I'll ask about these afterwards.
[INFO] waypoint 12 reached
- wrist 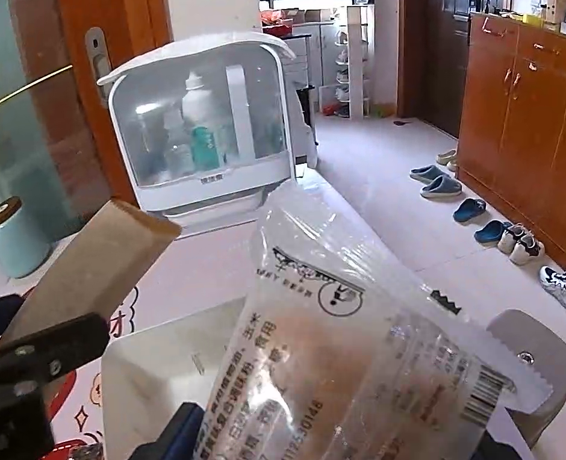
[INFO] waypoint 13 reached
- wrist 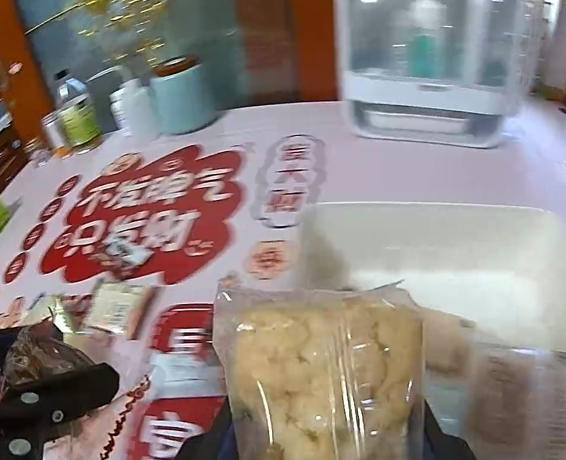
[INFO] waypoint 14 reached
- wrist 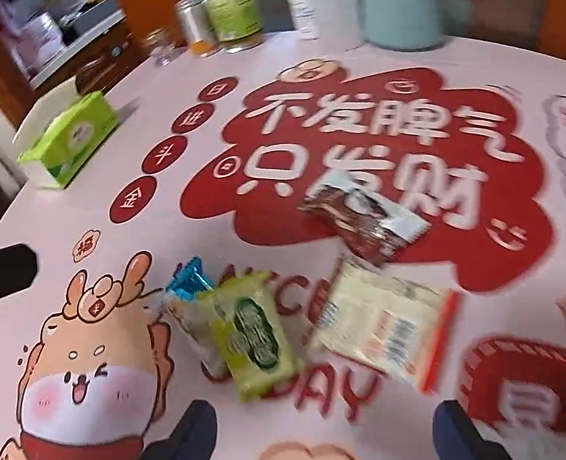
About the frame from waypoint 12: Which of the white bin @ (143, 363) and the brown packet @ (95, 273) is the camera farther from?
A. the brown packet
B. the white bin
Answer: B
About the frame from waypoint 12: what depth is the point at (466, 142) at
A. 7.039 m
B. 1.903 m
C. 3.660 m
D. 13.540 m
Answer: B
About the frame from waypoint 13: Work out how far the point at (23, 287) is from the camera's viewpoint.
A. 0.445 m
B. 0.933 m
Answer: A
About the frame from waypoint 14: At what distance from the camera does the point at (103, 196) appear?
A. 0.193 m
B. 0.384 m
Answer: B
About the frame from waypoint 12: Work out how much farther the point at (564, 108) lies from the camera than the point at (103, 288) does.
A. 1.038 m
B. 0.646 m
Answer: A
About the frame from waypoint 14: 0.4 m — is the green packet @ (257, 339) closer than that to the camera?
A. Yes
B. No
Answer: A
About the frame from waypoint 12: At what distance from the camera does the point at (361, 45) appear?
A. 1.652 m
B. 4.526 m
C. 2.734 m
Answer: C
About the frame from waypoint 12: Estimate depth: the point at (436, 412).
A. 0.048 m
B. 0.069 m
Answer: B
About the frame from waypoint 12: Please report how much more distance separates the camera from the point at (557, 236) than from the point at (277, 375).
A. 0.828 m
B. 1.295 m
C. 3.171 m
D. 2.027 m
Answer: B
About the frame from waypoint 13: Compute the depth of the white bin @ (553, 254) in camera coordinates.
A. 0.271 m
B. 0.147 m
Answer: A
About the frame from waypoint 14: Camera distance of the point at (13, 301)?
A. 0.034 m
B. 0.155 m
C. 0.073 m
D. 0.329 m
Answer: D
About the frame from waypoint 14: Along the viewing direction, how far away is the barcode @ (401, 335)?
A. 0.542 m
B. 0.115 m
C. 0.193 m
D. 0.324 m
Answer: C
